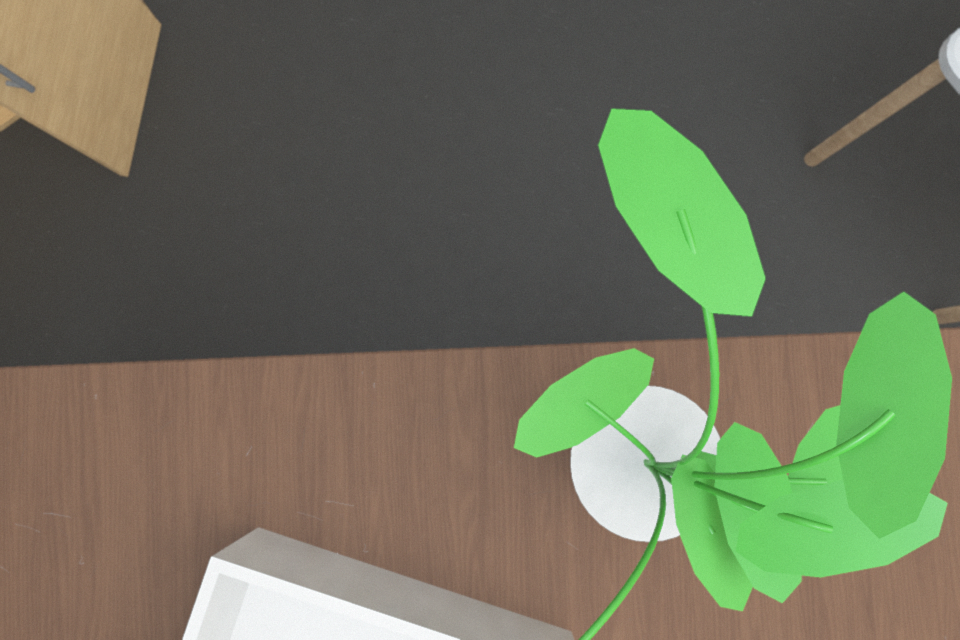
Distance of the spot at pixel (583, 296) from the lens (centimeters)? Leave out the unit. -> 143.3
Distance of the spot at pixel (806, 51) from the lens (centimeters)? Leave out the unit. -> 147.3
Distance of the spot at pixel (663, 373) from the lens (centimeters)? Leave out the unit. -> 70.4
